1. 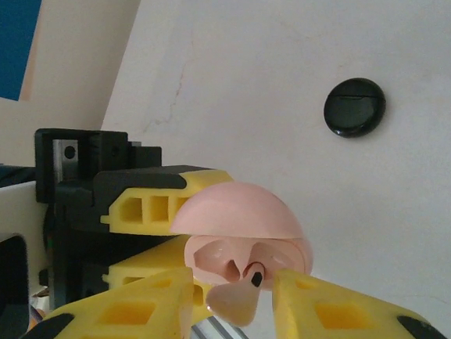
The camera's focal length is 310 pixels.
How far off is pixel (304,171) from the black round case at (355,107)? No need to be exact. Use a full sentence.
The black round case at (355,107) and pixel (304,171) sit about 75 mm from each other.
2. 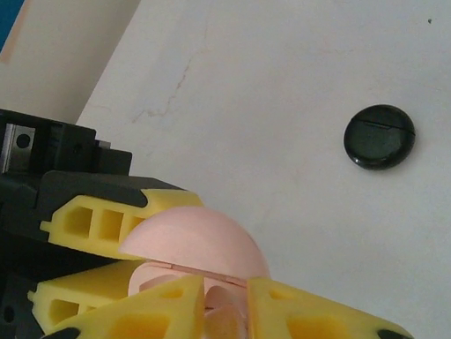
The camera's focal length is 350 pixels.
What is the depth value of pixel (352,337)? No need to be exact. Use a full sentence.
Pixel (352,337) lies at roughly 62 mm from the camera.
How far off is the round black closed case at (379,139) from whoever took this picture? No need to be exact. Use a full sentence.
The camera sees the round black closed case at (379,139) at a depth of 250 mm.
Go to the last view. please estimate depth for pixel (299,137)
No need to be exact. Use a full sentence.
The depth of pixel (299,137) is 311 mm.
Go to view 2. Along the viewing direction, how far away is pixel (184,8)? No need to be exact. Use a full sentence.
The depth of pixel (184,8) is 470 mm.
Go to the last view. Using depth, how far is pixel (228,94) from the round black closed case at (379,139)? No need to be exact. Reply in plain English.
Straight-line distance, pixel (228,94) to the round black closed case at (379,139): 179 mm.
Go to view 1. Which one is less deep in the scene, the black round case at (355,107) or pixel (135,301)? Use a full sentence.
Of the black round case at (355,107) and pixel (135,301), the shallower in depth is pixel (135,301).
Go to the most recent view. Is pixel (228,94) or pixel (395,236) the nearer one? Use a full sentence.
Between pixel (228,94) and pixel (395,236), the one that comes first in depth is pixel (395,236).
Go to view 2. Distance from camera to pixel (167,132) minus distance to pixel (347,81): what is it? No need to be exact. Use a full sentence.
The depth of pixel (167,132) exceeds that of pixel (347,81) by 133 mm.
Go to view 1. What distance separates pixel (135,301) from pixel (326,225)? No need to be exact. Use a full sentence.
The vector from pixel (135,301) to pixel (326,225) has a length of 229 mm.
